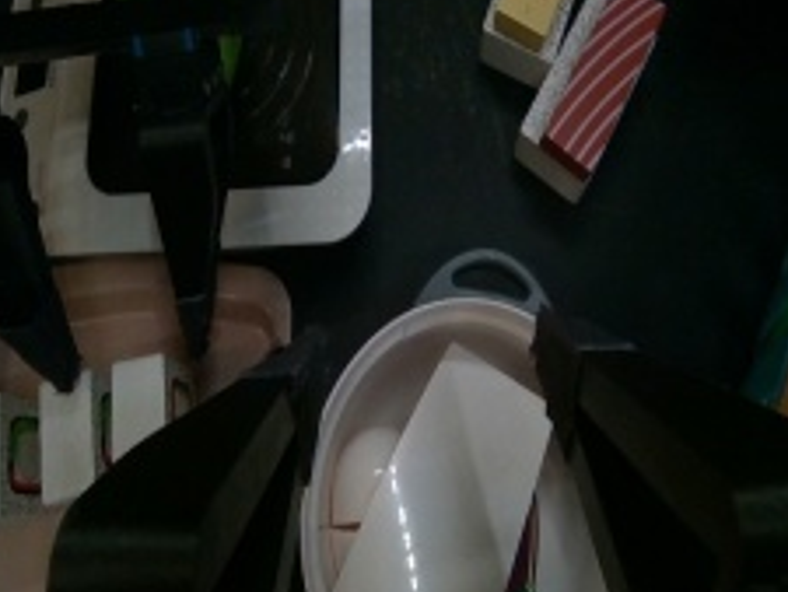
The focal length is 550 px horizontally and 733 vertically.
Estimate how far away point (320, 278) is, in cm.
26.8
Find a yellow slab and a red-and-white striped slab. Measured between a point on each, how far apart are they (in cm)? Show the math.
Yellow slab: pixel (530, 1), depth ≈ 26.4 cm
Red-and-white striped slab: pixel (583, 127), depth ≈ 25.5 cm
Offset in the image plane ≈ 5.2 cm
Depth offset = 26.4 - 25.5 = 0.9 cm
Distance = √(offset in the image plane² + depth offset²) = √(5.2² + 0.9²) = 5.3 cm
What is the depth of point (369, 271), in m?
0.27
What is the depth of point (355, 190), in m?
0.24
